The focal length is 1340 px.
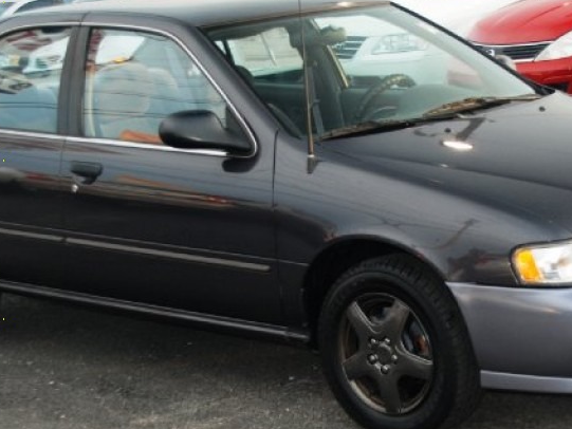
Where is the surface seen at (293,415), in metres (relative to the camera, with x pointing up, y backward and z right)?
(-0.73, -4.84, 0.03)

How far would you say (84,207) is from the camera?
210 inches

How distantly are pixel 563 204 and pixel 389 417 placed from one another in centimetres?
94

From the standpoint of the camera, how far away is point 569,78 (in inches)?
390

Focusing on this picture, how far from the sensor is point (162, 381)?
5.38 meters

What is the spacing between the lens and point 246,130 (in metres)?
4.83

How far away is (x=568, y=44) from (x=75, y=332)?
5.20 m

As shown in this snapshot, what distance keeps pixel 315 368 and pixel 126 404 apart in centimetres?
77

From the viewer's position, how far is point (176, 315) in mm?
5133

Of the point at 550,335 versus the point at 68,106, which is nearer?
the point at 550,335

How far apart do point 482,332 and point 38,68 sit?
2.47m

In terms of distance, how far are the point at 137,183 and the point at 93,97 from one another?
0.49 m

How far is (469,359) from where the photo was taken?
13.9ft

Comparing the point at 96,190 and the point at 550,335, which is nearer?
the point at 550,335

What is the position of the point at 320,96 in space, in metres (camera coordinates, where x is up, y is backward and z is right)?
(0.44, -4.98, 0.13)

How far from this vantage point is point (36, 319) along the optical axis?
21.5 feet

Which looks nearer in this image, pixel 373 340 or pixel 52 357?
pixel 373 340

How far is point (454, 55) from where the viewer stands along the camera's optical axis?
18.4 feet

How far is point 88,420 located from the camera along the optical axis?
5.01 meters

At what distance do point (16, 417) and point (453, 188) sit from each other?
1.95 m

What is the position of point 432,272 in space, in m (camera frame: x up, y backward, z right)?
(-0.18, -4.25, 0.47)
